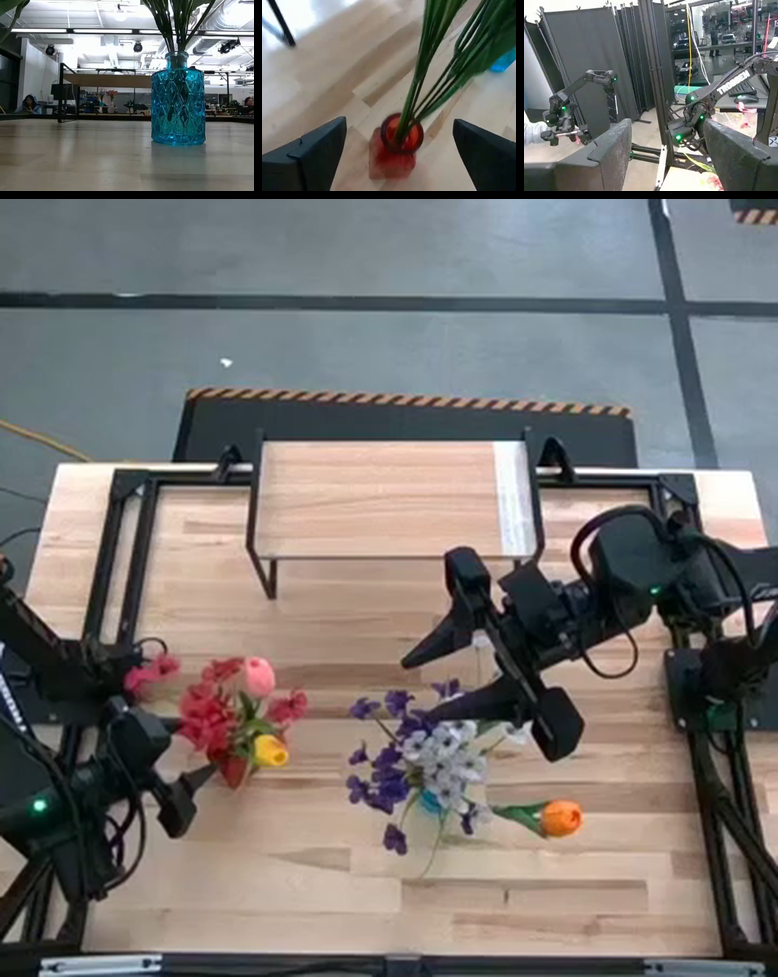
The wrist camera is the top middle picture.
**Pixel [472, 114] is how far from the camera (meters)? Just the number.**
0.288

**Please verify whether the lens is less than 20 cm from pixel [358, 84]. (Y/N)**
N

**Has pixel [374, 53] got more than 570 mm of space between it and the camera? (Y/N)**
N

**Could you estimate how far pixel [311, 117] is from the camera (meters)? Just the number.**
0.255

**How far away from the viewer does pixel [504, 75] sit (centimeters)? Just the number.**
34.2

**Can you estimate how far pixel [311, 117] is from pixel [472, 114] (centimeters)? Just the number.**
25.8

